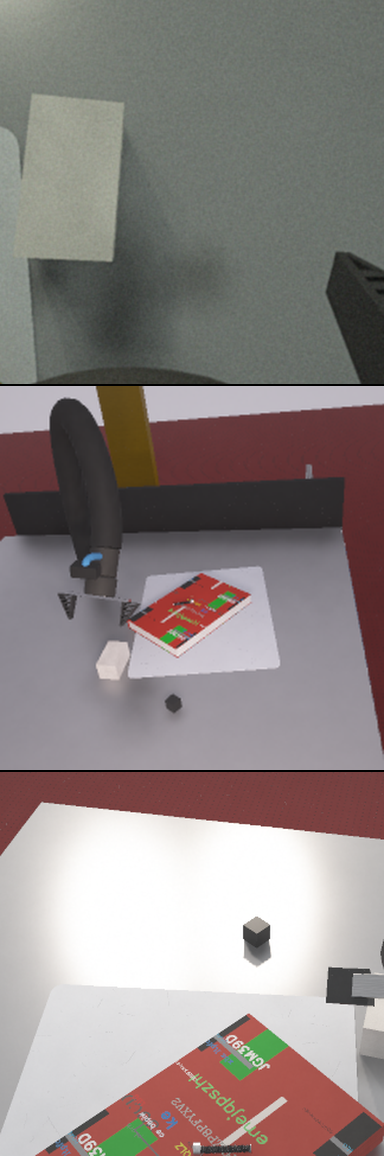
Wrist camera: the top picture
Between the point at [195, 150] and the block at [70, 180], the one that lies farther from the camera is the point at [195, 150].
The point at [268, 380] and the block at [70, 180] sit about 5.9 inches from each other.
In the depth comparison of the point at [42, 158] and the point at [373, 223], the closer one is the point at [42, 158].
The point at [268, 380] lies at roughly 8.1 inches from the camera.
